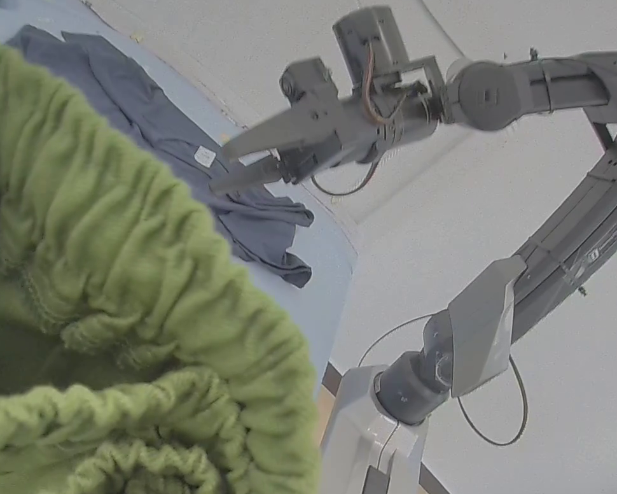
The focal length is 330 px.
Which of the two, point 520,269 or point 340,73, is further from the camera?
point 340,73

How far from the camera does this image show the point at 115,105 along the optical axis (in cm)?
46.0

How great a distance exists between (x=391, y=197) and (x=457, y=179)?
15.0 centimetres

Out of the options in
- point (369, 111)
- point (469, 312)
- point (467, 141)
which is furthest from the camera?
point (467, 141)

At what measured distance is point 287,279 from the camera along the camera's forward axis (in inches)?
19.40

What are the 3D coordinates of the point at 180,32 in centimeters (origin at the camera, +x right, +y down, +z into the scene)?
(-27.9, -54.2, 72.4)

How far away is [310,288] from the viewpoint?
535 mm

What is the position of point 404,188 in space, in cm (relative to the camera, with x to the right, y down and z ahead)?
(21.6, -13.2, 76.0)

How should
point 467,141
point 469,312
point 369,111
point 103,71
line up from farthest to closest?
point 467,141, point 103,71, point 469,312, point 369,111

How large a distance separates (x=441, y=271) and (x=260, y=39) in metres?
0.67

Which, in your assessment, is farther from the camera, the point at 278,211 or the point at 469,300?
the point at 278,211

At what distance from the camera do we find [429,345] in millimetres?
382

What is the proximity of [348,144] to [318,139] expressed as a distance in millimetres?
25

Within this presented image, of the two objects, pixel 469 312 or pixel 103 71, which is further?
pixel 103 71

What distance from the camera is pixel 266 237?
0.51 meters

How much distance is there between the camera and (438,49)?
2.138ft

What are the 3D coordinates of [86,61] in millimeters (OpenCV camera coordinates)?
(-356, -345, 467)

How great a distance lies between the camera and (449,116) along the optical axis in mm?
288

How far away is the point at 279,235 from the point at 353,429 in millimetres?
308

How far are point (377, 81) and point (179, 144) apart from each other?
0.36 metres

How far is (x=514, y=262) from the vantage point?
321 mm

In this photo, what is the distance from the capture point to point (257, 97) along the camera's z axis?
2.492ft

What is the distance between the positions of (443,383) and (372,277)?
49.2 cm
